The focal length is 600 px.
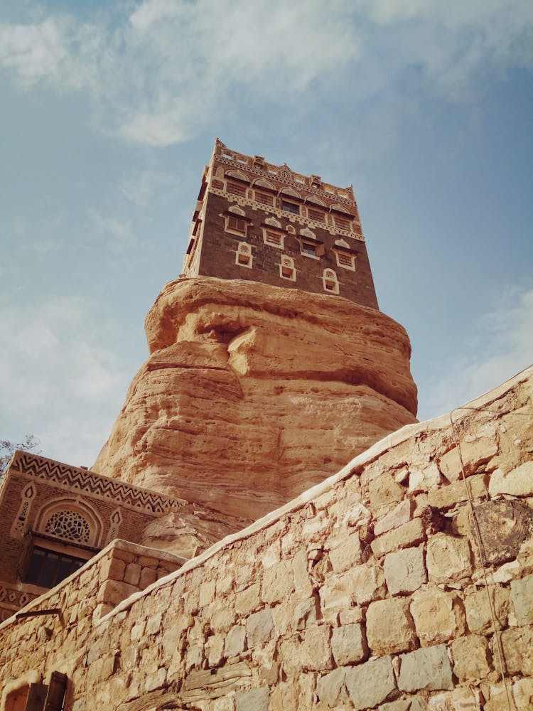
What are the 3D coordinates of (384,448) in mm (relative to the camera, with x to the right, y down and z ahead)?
(669, 532, 3395)

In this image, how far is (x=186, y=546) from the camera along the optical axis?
11.2 m

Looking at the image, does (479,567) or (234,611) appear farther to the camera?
(234,611)

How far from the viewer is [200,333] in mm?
17812

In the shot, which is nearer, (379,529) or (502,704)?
(502,704)

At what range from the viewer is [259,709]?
3430 millimetres

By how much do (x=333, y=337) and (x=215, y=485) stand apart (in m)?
6.45

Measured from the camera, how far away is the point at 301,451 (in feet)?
48.6

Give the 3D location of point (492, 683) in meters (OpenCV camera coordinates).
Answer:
(0.93, 1.34, 2.45)

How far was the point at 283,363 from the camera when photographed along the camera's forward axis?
17.0 meters

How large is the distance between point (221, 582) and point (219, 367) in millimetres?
12364

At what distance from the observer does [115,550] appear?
221 inches

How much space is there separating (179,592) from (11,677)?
9.65 ft

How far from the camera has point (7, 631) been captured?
675 centimetres

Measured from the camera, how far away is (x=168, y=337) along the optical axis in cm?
1883

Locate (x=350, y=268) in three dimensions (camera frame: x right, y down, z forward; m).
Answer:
(3.41, -3.55, 24.34)

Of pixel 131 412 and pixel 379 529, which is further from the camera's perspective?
pixel 131 412

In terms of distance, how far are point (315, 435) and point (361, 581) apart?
12027 millimetres

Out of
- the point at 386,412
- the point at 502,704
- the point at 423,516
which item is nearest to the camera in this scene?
the point at 502,704

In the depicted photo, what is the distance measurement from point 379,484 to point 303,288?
18777mm

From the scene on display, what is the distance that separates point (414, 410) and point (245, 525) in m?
7.90

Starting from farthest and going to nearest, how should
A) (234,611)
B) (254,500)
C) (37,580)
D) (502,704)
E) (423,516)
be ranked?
1. (254,500)
2. (37,580)
3. (234,611)
4. (423,516)
5. (502,704)

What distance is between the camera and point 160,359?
650 inches
